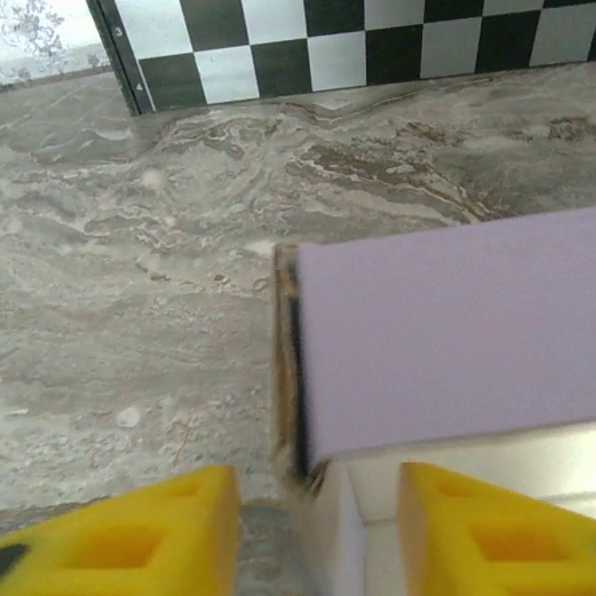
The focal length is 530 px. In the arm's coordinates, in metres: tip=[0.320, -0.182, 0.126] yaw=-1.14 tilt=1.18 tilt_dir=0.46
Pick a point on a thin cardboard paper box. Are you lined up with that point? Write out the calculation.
Thin cardboard paper box: at (540, 356)
Going straight down, the gripper lands at: (315, 494)
Gap right in the image ≈ 0.035 m
Gap up in the image ≈ 0.009 m
Image right, in the arm's axes = (cos(yaw), sin(yaw)) = (cos(-1.14), sin(-1.14)) = (0.418, -0.909)
Image up, in the arm's axes = (-sin(yaw), cos(yaw)) = (0.909, 0.418)
Move = gap right × image right + gap up × image up = 0.035 × (0.418, -0.909) + 0.009 × (0.909, 0.418) = (0.023, -0.028) m
Target = tip + move = (0.320, -0.182) + (0.023, -0.028) = (0.343, -0.210) m
Length of the move = √(0.023² + (-0.028)²) = 0.036 m
Lined up (within 0.02 m)? 0.036 ≥ 0.02, so no
